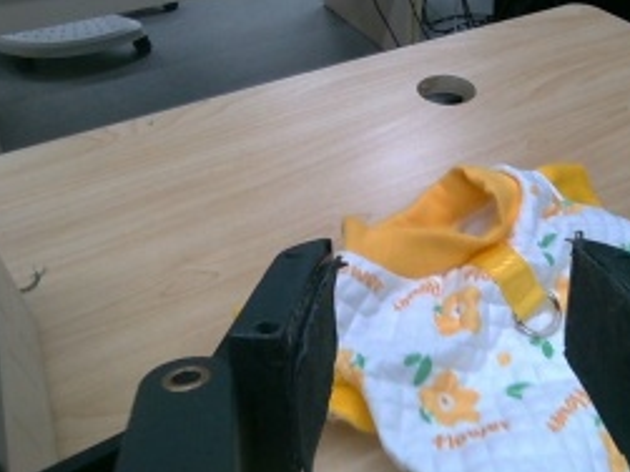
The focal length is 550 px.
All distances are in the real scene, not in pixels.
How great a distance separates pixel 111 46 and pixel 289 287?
1738 mm

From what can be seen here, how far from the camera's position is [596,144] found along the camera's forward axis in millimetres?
378

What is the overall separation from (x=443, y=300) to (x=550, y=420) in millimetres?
72

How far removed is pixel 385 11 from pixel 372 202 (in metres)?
1.397

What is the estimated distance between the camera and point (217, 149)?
402 millimetres

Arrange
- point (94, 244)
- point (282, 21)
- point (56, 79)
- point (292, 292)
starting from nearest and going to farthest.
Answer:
1. point (292, 292)
2. point (94, 244)
3. point (56, 79)
4. point (282, 21)

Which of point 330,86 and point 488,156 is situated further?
point 330,86

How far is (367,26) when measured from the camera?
5.554 ft

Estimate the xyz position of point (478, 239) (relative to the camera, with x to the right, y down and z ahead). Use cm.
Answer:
(8.2, 0.2, 26.4)

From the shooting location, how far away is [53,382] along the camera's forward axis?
0.273 metres

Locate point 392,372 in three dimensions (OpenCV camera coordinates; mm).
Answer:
(33, 58, 225)

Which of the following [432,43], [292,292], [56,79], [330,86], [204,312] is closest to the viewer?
[292,292]

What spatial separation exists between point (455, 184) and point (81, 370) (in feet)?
0.693

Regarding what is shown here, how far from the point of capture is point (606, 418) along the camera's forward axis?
0.079m

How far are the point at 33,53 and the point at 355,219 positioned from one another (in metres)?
1.626

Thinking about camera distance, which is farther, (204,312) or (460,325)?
(204,312)

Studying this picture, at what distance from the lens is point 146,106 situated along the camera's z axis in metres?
1.474

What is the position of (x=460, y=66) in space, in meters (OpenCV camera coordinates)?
(0.129, -0.150, 0.470)

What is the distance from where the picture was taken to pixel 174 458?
0.185 feet

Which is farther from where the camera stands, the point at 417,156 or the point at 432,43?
the point at 432,43

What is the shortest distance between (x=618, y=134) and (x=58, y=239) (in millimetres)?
389

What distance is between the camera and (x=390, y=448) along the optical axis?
0.671 feet

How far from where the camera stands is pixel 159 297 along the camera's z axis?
12.06 inches
